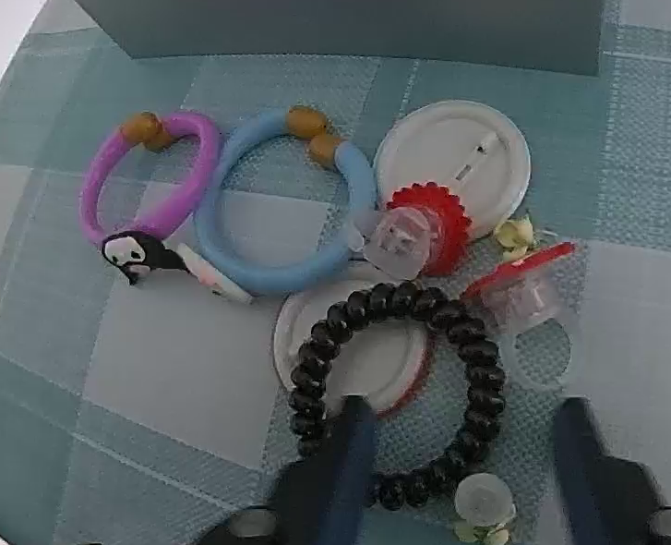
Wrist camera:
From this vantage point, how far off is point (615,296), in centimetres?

I'd say 12.2 cm.

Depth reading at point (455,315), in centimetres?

Roughly 12.6 cm from the viewpoint.

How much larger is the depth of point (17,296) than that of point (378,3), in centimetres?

Point (17,296) is farther by 5.5 cm.

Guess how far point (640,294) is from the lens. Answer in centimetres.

11.9 cm, roughly.

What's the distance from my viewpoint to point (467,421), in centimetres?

Close to 12.2 cm.

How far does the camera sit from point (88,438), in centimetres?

That's 16.6 cm.

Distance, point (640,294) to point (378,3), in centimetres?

roughly 10.2 cm

